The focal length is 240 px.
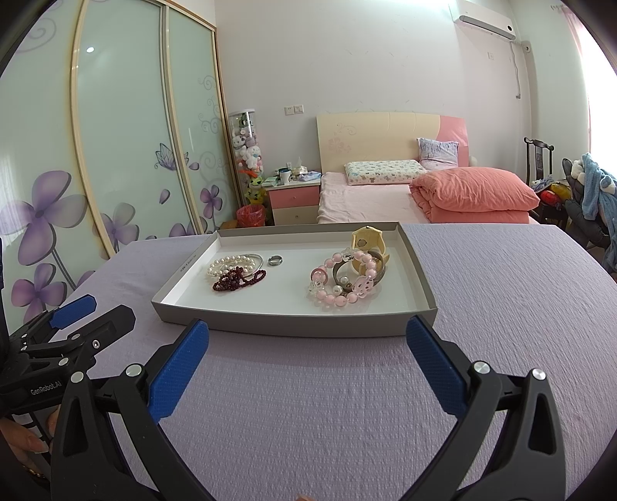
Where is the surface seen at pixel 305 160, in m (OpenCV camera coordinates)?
(-0.020, -0.859, 2.169)

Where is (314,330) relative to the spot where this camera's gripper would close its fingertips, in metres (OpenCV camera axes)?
(0.005, 0.040, 0.090)

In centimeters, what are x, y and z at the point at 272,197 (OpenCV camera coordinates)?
(-30.7, -46.0, 202.6)

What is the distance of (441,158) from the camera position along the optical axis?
5.871 ft

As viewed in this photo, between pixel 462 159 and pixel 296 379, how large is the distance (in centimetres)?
245.7

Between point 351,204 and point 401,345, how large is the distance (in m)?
1.271

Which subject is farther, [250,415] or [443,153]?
[443,153]

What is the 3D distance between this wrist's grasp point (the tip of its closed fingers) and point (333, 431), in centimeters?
10.4

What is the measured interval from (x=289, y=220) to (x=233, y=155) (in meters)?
0.920

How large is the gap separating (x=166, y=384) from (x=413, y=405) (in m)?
0.179

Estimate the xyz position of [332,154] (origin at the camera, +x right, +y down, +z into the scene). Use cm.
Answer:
(22.7, -87.7, 204.7)

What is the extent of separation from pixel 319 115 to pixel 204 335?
2213 mm

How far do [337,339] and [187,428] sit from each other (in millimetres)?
169

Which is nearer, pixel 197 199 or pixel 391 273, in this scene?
pixel 391 273

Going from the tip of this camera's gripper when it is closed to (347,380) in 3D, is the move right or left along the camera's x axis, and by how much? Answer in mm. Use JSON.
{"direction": "right", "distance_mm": 33}

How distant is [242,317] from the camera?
225 mm

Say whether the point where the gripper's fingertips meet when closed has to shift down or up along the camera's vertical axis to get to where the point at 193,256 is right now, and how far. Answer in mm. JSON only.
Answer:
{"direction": "up", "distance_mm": 26}

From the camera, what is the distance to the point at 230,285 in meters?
0.312

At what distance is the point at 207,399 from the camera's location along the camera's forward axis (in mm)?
172

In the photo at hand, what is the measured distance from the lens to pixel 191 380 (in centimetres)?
18.9

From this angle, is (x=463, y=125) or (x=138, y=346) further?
(x=463, y=125)

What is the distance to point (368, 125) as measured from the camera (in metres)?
1.892

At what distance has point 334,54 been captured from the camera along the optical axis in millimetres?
1630

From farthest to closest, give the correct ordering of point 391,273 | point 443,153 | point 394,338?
point 443,153, point 391,273, point 394,338

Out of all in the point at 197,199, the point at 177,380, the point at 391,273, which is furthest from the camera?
the point at 197,199

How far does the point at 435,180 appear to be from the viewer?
1045mm

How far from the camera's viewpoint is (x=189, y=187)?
1.512m
